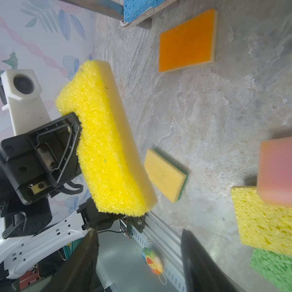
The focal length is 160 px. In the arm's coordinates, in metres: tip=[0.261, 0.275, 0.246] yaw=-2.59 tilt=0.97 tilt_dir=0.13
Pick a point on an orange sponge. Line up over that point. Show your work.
Orange sponge: at (186, 40)
Going straight down, the gripper lands at: (265, 170)
Offset right in the image: about -0.122 m
Offset up in the image: about 0.200 m
Image right, in the arm's axes = (cos(yaw), sin(yaw)) = (cos(-2.59), sin(-2.59)) = (-0.852, -0.524)
Image up, in the arm's axes = (-sin(yaw), cos(yaw)) = (0.524, -0.852)
Move = offset right * image right + offset up * image up = -0.122 * (-0.852, -0.524) + 0.200 * (0.524, -0.852) = (0.209, -0.106) m
Goal = tip + move = (0.261, 0.275) + (0.209, -0.106) = (0.470, 0.169) m
Distance to move = sqrt(0.209^2 + (-0.106)^2) = 0.234 m
Lined up before the move (within 0.02 m)? 0.234 >= 0.02, so no
